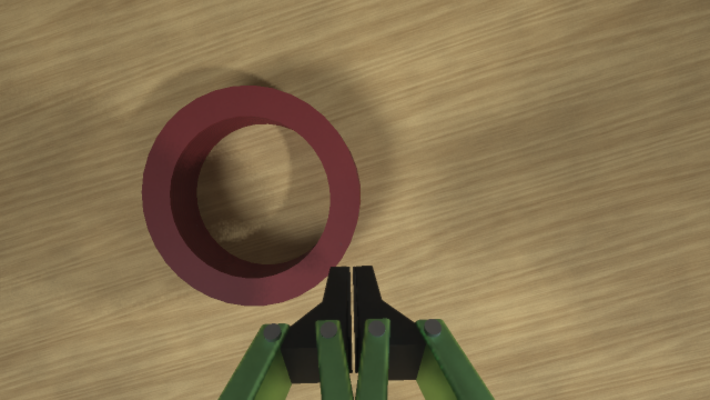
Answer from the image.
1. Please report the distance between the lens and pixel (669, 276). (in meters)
The camera is 0.169 m from pixel (669, 276).
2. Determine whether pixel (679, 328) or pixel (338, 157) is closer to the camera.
Pixel (338, 157), I think.
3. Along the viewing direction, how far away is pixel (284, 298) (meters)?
Estimated at 0.154 m.
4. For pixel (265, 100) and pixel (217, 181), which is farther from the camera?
Looks like pixel (217, 181).
